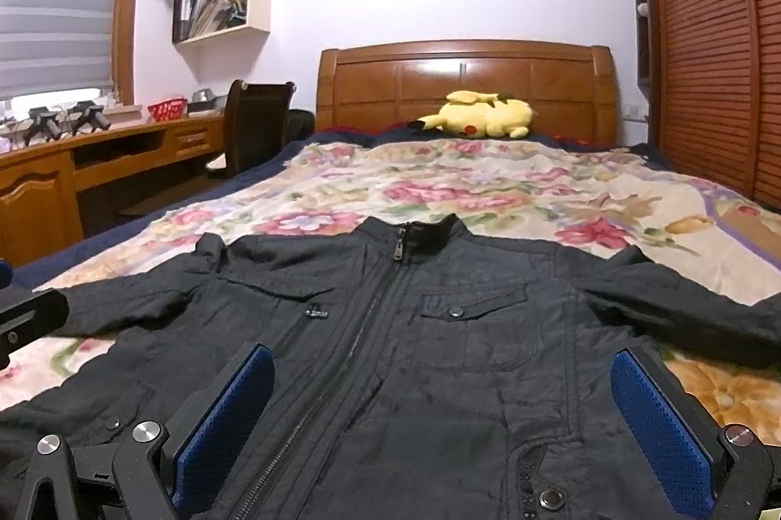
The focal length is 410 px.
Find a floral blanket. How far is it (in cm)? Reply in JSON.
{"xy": [602, 204], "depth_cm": 83.7}
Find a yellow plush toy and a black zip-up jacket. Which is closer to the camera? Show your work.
Yellow plush toy: at (473, 114), depth: about 166.9 cm
Black zip-up jacket: at (444, 362), depth: about 33.1 cm
Compare the depths: 33.1 < 166.9
Closer: black zip-up jacket
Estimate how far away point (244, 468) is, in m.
0.186
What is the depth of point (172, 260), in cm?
47.2
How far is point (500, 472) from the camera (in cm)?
20.3
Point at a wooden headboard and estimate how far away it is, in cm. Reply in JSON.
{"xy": [373, 88], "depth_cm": 190.6}
